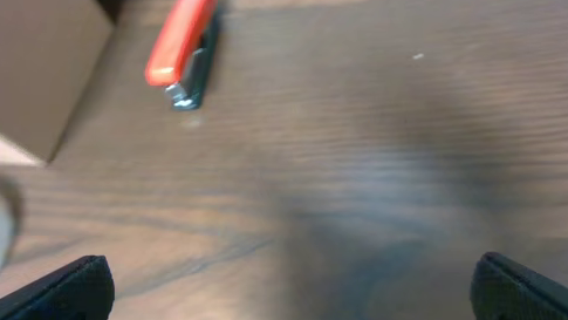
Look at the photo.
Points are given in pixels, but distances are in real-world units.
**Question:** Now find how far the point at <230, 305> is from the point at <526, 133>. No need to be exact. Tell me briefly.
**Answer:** Approximately 18 cm.

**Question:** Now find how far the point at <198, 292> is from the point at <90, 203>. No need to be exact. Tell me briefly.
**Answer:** Approximately 9 cm.

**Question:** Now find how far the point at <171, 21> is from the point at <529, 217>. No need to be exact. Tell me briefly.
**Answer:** Approximately 24 cm.

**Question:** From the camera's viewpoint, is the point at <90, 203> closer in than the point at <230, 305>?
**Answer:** no

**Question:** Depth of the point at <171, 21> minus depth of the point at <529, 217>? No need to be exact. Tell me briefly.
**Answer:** About 6 cm further away.

